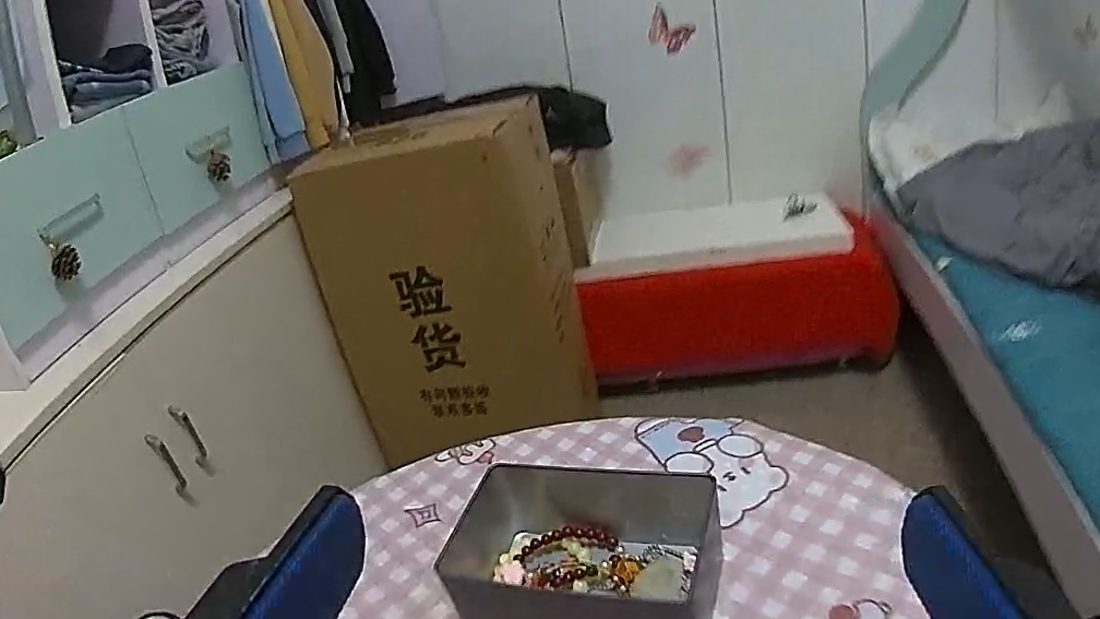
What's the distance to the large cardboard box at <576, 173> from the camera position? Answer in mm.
1573

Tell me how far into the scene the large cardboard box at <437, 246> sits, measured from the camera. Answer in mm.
1174

